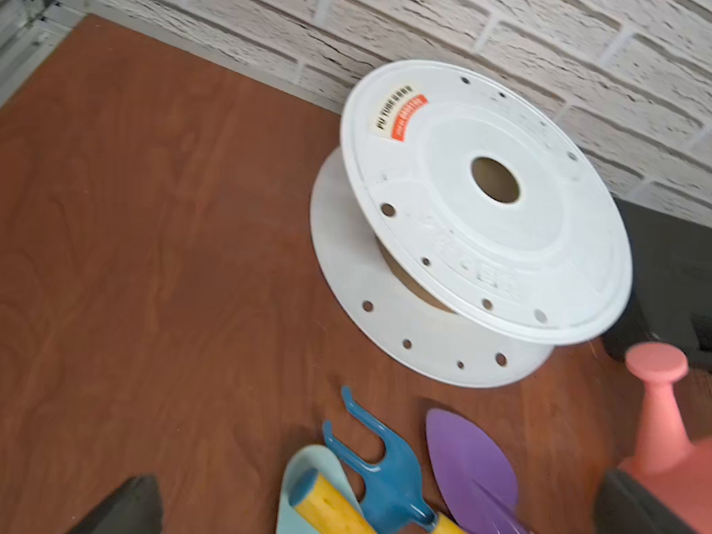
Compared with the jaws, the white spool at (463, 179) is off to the right.
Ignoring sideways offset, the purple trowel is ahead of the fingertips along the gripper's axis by 188 mm.
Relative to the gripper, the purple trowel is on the right.
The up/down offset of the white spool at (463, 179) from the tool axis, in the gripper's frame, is 57 mm down.
